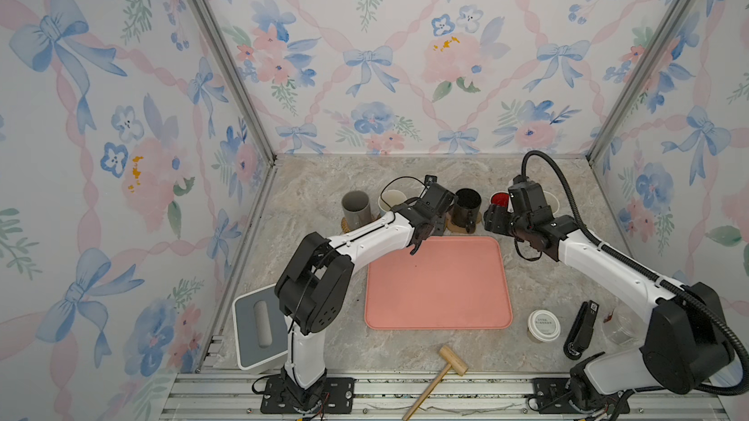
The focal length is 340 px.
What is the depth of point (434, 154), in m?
1.26
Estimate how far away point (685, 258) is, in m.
0.84
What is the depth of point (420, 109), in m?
1.12
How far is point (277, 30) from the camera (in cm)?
91.6
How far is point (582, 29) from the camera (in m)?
0.91
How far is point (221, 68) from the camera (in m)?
0.95
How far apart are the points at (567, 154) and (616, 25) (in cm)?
46.8
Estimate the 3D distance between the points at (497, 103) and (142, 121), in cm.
93.0
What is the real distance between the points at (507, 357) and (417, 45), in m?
0.85
